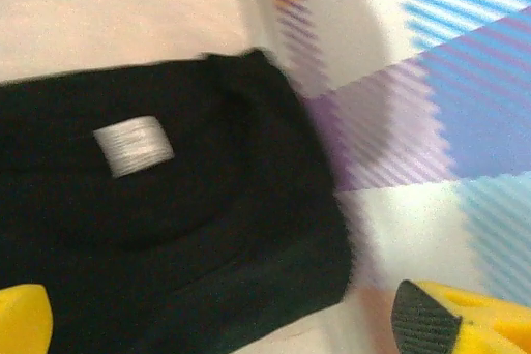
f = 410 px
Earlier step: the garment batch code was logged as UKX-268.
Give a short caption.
Folded black garment between yellow gripper fingers
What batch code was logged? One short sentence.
The logged batch code was UKX-268.
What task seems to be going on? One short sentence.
A gripper seems to be handling or folding a dark garment.
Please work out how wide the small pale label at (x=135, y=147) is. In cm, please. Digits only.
3.8
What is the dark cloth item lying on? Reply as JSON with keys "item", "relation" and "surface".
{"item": "dark cloth item", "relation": "on", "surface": "light and checked fabric"}
